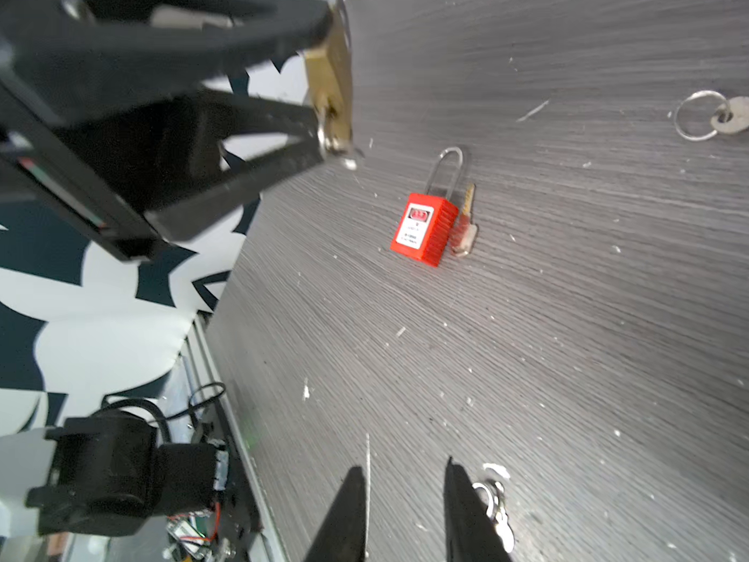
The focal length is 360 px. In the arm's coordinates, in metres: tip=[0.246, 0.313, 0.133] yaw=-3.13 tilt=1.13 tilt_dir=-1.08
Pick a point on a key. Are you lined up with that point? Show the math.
Key: at (736, 116)
Going straight down, the gripper lands at: (579, 476)
Gap right in the image: about 0.103 m
Gap up in the image: about 0.134 m
Image right, in the arm's axes = (cos(yaw), sin(yaw)) = (cos(-3.13), sin(-3.13)) = (-1.000, -0.012)
Image up, in the arm's axes = (-sin(yaw), cos(yaw)) = (0.012, -1.000)
Move = gap right * image right + gap up * image up = 0.103 * (-1.000, -0.012) + 0.134 * (0.012, -1.000) = (-0.101, -0.135) m
New position = tip + move = (0.246, 0.313) + (-0.101, -0.135) = (0.145, 0.178) m
Distance to move = sqrt((-0.101)^2 + (-0.135)^2) = 0.169 m
Lined up (within 0.02 m)? 0.169 >= 0.02, so no
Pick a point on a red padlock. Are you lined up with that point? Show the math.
Red padlock: at (424, 230)
Going straight down, the gripper lands at: (579, 476)
Gap right in the image: about -0.068 m
Gap up in the image: about 0.149 m
Image right, in the arm's axes = (cos(yaw), sin(yaw)) = (cos(-3.13), sin(-3.13)) = (-1.000, -0.012)
Image up, in the arm's axes = (-sin(yaw), cos(yaw)) = (0.012, -1.000)
Move = gap right * image right + gap up * image up = -0.068 * (-1.000, -0.012) + 0.149 * (0.012, -1.000) = (0.070, -0.148) m
New position = tip + move = (0.246, 0.313) + (0.070, -0.148) = (0.316, 0.165) m
Distance to move = sqrt(0.070^2 + (-0.148)^2) = 0.164 m
Lined up (within 0.02 m)? 0.164 >= 0.02, so no
